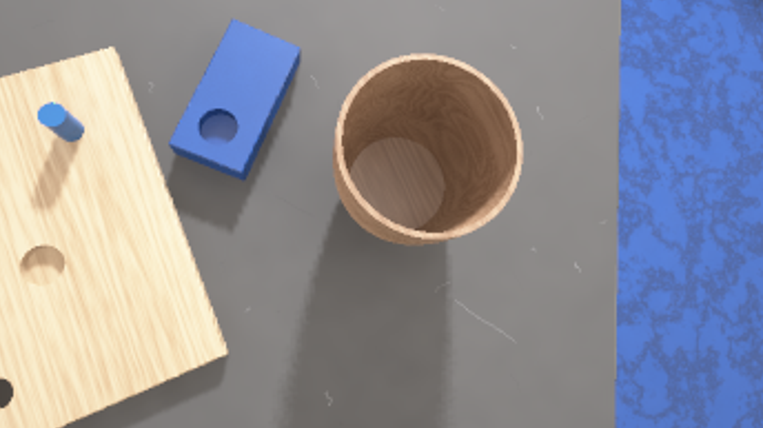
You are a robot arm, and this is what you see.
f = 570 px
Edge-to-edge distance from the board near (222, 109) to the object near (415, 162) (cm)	3.5
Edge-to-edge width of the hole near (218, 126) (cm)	1.6
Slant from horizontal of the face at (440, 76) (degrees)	88
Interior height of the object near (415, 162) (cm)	6.6
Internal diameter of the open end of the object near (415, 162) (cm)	6.0
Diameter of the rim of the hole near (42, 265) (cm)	1.5
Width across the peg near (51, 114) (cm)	1.0
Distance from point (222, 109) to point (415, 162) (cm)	8.6
